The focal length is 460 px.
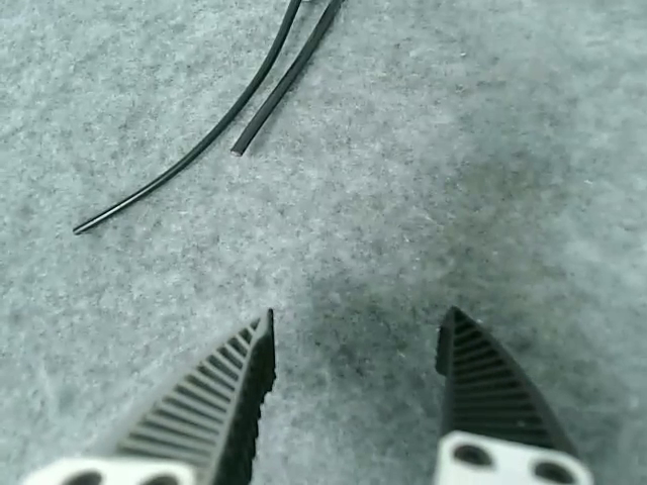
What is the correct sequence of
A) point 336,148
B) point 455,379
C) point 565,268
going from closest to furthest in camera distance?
point 455,379, point 565,268, point 336,148

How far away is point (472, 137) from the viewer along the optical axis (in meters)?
0.163

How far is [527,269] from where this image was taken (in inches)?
5.83

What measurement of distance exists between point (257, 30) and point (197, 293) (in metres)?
0.112

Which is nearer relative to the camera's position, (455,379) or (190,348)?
(455,379)

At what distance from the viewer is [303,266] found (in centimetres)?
16.0

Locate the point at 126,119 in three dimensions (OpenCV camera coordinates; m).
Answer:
(-0.080, -0.052, 0.189)

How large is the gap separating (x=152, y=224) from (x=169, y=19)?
3.72 inches

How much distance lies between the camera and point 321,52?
0.182 metres

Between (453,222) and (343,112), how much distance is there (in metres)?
0.059

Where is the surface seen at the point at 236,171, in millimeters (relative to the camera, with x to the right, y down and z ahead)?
(-33, -28, 175)

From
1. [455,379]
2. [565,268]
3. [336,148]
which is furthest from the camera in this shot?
[336,148]

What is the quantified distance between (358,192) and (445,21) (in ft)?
0.253

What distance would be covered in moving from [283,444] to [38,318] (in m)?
0.104

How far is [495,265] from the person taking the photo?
5.91 inches

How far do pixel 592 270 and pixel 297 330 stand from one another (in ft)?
0.318

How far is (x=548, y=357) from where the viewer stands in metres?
0.140

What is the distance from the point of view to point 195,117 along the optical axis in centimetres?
18.4

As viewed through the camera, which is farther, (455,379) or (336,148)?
(336,148)

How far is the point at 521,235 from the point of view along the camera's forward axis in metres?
0.151

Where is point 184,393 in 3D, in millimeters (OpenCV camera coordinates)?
(-27, 30, 92)

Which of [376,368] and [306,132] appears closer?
[376,368]

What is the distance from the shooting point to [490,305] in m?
0.147
